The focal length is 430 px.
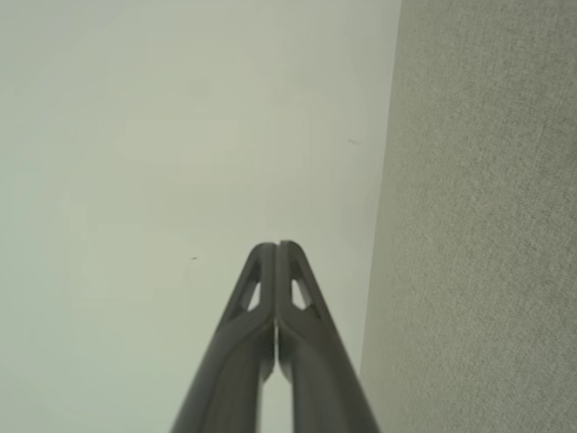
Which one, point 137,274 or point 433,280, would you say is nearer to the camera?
point 433,280

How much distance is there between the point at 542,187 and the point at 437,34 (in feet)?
0.525

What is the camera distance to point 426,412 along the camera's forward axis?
0.300 m

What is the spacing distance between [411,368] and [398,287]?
0.070 metres

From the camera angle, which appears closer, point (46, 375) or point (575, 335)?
point (575, 335)

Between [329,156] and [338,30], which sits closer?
[338,30]

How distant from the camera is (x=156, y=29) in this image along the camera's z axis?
52.8cm

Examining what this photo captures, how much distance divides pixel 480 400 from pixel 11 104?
59.3cm

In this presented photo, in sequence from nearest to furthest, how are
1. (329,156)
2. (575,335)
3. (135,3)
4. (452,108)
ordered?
(575,335) → (452,108) → (135,3) → (329,156)

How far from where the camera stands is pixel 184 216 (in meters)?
0.617

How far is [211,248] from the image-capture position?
2.102 ft

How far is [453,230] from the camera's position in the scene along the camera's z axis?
0.866 ft

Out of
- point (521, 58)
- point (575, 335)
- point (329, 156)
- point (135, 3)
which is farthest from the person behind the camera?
point (329, 156)

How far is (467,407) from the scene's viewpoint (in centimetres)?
24.2

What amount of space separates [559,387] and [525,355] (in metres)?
0.023

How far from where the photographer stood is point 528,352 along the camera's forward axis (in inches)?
7.50

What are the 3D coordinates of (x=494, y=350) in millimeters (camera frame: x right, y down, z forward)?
(108, 70, 217)

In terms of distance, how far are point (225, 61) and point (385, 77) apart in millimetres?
204

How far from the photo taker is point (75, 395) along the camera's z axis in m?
0.682

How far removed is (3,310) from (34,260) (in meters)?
0.102

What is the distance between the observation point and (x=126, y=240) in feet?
1.994

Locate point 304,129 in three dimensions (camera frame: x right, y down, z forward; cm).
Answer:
(2.1, -11.7, 58.6)

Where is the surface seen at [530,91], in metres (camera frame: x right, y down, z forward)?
(0.108, -0.056, 0.192)
